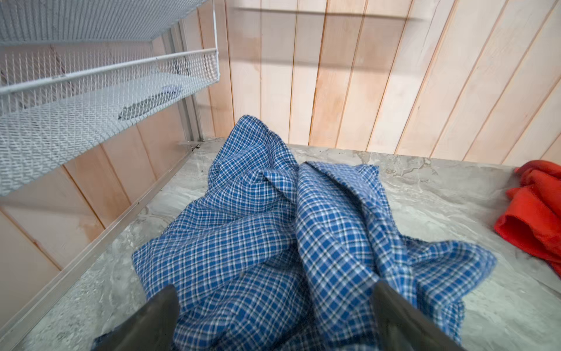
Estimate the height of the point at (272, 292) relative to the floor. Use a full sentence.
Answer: Relative to the floor, the height of the point at (272, 292) is 0.065 meters.
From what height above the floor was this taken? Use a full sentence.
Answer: The camera is 0.205 meters above the floor.
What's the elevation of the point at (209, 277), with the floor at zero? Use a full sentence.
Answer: Measured up from the floor, the point at (209, 277) is at 0.070 meters.
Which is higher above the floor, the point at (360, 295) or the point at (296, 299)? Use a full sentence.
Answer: The one that's higher is the point at (360, 295).
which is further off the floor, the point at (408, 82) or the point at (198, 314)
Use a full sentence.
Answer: The one that's higher is the point at (408, 82).
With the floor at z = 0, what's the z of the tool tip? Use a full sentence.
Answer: The tool tip's height over the floor is 0.109 meters.
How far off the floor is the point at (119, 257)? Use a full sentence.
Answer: The point at (119, 257) is 0.000 meters above the floor.
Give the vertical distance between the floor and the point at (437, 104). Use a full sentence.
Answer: The point at (437, 104) is 0.095 meters above the floor.
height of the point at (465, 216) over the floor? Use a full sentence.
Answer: Measured up from the floor, the point at (465, 216) is at 0.000 meters.
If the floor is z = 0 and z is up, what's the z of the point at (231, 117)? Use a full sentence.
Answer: Relative to the floor, the height of the point at (231, 117) is 0.036 meters.
